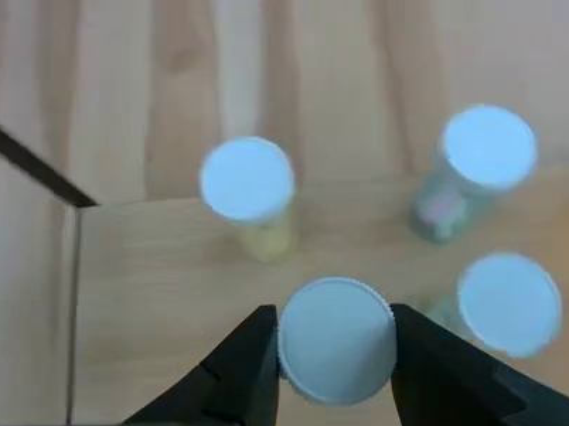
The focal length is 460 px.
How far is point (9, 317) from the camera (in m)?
0.230
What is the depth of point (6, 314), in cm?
23.0
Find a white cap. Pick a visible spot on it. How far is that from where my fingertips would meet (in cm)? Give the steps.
Where the fingertips would meet: at (343, 329), depth: about 10.9 cm
White cap: at (336, 324), depth: about 9.4 cm
Ahead = object depth - fingertip depth = 9.4 - 10.9 = -1.5 cm
Right of the fingertips: about -0.3 cm
Down from the fingertips: about -0.3 cm
Straight-line distance = sqrt(ahead^2 + right^2 + down^2) = sqrt((-1.5)^2 + (-0.3)^2 + (-0.3)^2) = 1.6 cm
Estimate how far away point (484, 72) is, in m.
0.258
